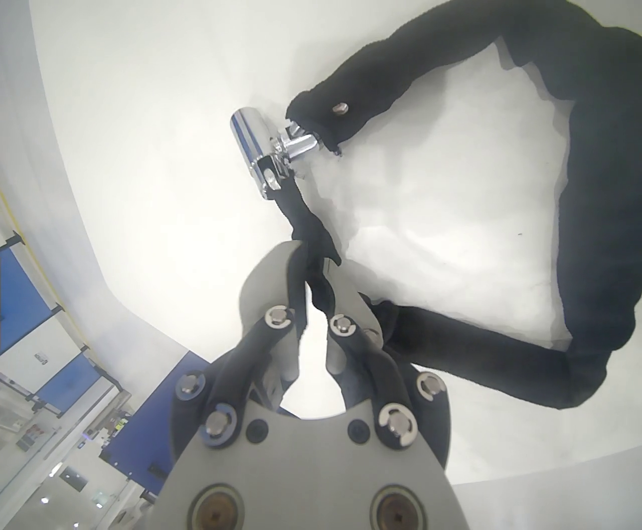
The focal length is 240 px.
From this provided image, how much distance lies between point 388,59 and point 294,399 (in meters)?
0.396

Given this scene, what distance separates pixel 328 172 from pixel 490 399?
0.225m

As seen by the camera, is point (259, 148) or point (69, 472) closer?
point (259, 148)

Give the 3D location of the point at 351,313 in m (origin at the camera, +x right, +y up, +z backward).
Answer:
(0.018, -0.021, -0.105)

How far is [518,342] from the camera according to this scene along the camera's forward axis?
148 mm

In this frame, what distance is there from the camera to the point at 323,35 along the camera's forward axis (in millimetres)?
105

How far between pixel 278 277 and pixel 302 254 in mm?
20

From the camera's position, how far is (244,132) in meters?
0.126

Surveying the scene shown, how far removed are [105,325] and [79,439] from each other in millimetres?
2396

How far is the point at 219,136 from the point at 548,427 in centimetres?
34.4

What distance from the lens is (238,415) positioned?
0.202 feet

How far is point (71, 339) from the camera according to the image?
351.7 cm

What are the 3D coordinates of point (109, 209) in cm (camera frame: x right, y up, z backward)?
(-21.8, 6.2, -24.8)

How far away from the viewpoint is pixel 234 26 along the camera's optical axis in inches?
4.53

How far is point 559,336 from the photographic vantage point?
0.138 meters

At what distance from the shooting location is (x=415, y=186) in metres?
0.128

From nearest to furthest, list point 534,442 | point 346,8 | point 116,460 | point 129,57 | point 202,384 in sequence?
1. point 202,384
2. point 346,8
3. point 129,57
4. point 534,442
5. point 116,460

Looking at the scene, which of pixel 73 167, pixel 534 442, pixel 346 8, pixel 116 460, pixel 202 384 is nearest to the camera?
pixel 202 384

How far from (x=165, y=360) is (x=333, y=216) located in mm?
3205

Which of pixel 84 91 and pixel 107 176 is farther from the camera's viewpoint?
pixel 107 176

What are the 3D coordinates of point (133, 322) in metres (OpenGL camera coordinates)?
(-1.821, -0.575, -2.378)

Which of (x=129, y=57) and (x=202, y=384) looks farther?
(x=129, y=57)

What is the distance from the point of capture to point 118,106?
6.65 inches
